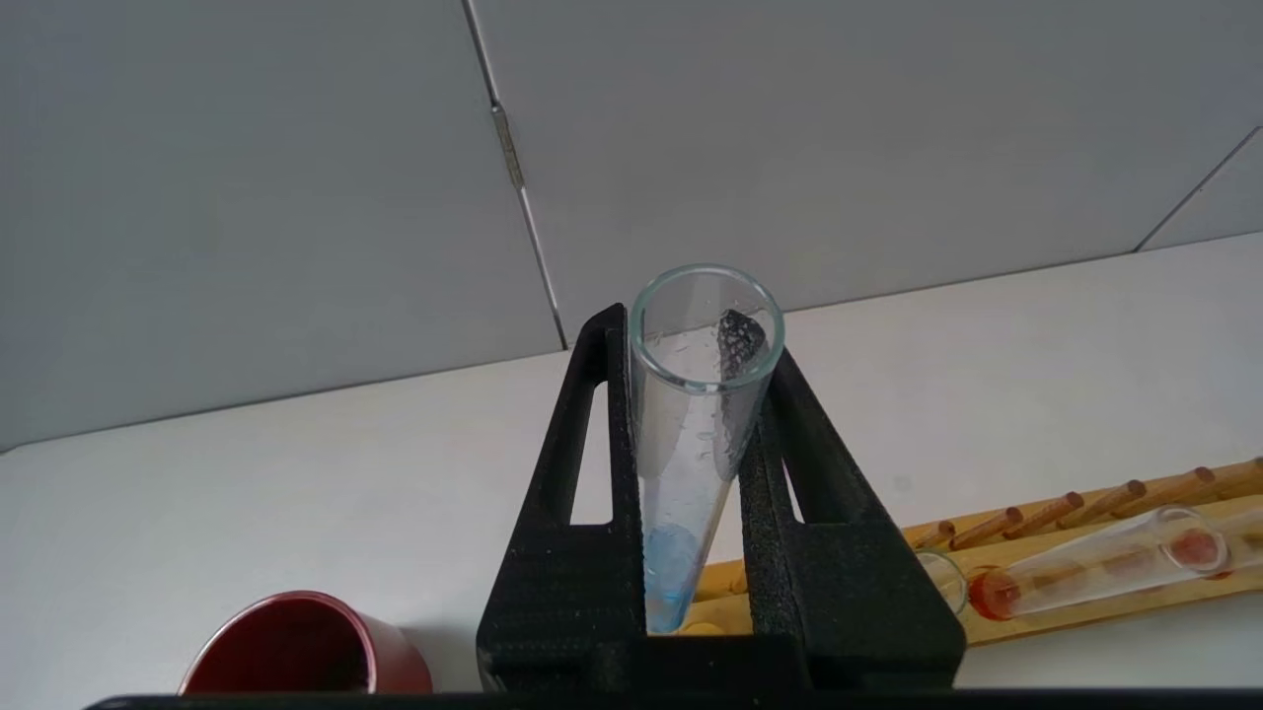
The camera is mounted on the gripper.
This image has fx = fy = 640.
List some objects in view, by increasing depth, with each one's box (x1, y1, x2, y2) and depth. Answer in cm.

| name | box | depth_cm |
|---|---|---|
| wooden test tube rack | [680, 458, 1263, 646] | 27.9 |
| red cup | [180, 591, 432, 695] | 30.4 |

